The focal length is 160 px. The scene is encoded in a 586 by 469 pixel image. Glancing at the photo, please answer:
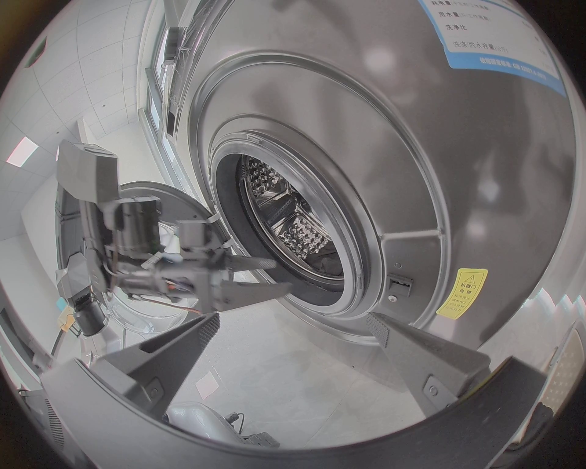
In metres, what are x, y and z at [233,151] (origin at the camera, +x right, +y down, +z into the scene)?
(-0.068, -0.095, 0.163)

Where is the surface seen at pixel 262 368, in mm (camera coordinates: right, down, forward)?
(-113, 486, 461)

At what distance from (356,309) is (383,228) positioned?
131 mm

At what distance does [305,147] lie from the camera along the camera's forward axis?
10.7cm

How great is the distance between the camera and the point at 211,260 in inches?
6.81

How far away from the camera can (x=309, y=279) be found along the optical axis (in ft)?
1.19

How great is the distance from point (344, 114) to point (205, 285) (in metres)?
0.17

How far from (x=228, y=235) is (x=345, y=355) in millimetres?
433

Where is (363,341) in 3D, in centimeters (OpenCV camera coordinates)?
(11.3, 17.3, 21.1)

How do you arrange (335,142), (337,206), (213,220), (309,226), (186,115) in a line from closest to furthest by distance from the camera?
(335,142) → (337,206) → (186,115) → (213,220) → (309,226)

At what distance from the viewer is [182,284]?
144 millimetres

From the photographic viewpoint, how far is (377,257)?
0.12 metres

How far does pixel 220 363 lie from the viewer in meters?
0.50

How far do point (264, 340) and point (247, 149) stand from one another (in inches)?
26.12

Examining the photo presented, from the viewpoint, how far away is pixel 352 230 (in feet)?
0.39

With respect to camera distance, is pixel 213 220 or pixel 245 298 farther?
pixel 213 220

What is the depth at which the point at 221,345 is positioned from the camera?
580 millimetres

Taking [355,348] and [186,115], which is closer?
[186,115]

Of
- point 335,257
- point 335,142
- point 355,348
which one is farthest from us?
point 335,257

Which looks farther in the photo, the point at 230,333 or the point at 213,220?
the point at 230,333

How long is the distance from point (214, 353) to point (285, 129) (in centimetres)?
81.9

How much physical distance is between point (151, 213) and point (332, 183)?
0.20 metres

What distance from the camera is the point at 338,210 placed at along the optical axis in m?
0.12
